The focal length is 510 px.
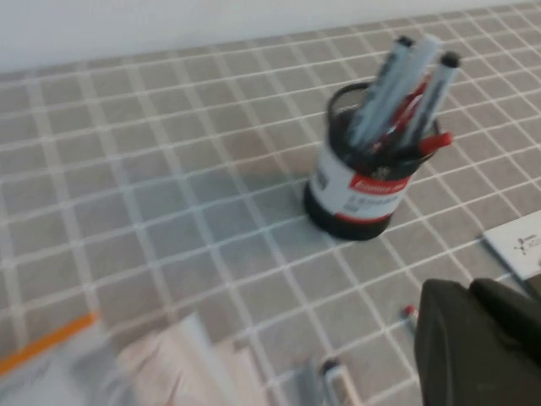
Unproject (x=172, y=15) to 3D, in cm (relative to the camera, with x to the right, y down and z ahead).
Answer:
(-11.3, -21.7, 58.4)

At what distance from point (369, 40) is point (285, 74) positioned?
5.63 inches

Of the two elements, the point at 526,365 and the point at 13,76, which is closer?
the point at 526,365

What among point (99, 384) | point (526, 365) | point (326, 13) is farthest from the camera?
point (326, 13)

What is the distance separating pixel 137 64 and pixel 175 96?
6.9 centimetres

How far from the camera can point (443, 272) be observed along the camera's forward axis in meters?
0.43

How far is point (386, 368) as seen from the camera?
370 millimetres

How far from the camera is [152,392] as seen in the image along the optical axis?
0.32 m

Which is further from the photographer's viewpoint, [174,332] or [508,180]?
[508,180]

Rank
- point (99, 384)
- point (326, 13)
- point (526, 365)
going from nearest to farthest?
point (526, 365) → point (99, 384) → point (326, 13)

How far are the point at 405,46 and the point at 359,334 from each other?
20.5 centimetres

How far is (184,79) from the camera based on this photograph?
1.899ft

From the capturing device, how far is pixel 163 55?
0.60 meters

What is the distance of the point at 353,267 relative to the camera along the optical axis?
1.401 ft

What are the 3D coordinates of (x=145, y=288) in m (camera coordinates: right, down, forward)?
(-0.097, 0.062, 0.397)

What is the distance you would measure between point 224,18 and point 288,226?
0.30 meters

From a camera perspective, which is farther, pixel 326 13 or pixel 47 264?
pixel 326 13

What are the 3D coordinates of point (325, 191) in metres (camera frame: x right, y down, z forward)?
(0.044, -0.013, 0.417)

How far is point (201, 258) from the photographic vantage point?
1.393 feet

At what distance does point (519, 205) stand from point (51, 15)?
50.1 cm

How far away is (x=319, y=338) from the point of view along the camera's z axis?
0.38 m

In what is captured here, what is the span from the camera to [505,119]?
0.60 meters

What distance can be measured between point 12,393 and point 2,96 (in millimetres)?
326
